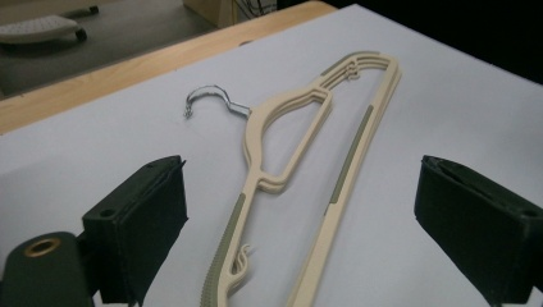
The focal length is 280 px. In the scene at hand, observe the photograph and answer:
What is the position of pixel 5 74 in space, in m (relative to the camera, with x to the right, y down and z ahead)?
(-1.265, -0.374, 1.314)

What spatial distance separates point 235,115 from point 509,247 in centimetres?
28.8

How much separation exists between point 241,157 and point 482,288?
0.765ft

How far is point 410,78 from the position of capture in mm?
393

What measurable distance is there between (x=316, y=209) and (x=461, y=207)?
18.1cm

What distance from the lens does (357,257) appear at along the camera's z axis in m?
0.223

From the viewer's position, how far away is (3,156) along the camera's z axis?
270 millimetres

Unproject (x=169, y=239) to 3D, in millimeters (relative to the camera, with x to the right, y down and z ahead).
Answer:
(-30, 26, 83)

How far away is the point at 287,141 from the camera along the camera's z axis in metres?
0.303

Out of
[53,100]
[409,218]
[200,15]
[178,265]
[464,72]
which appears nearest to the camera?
[178,265]

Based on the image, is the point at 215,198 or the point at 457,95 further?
the point at 457,95

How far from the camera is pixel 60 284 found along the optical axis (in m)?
0.049

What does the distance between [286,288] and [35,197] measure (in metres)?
0.232

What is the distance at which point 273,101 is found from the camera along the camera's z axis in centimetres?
32.8

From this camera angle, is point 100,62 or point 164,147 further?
point 100,62

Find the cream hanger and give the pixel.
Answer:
[254,142]

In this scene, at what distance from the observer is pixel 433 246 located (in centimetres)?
23.2

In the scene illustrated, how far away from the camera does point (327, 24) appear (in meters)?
0.487
